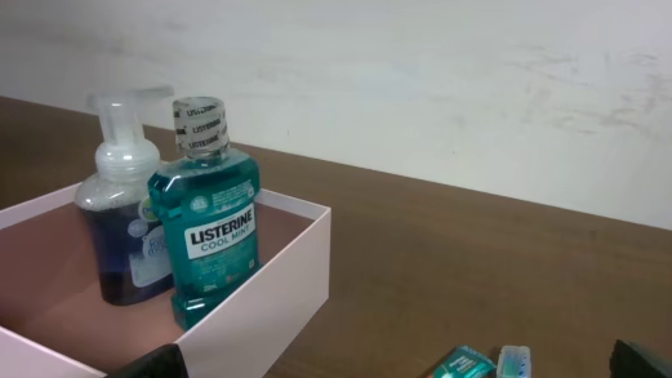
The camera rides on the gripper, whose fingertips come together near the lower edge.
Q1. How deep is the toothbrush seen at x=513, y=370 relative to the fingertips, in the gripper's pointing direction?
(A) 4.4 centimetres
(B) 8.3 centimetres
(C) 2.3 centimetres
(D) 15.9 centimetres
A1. D

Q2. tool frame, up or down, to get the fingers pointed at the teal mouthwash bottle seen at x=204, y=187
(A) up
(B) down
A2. B

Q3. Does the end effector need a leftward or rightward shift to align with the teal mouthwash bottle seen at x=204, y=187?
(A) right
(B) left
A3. B

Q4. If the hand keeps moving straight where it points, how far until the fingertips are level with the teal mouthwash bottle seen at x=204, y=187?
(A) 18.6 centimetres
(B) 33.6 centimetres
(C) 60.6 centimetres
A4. A

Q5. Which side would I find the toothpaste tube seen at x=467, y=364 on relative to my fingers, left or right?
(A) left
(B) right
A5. B

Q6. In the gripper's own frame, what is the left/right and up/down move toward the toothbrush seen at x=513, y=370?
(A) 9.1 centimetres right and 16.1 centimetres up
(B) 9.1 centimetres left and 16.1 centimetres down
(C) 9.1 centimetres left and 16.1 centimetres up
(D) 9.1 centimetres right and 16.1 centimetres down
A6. D

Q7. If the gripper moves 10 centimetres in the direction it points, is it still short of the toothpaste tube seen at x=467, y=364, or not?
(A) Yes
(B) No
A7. A

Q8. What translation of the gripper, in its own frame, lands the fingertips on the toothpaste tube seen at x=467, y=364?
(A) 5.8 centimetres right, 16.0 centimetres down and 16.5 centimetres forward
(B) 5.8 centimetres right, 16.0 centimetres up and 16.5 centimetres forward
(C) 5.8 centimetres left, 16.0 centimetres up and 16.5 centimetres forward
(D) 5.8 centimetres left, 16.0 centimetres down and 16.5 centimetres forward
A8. A

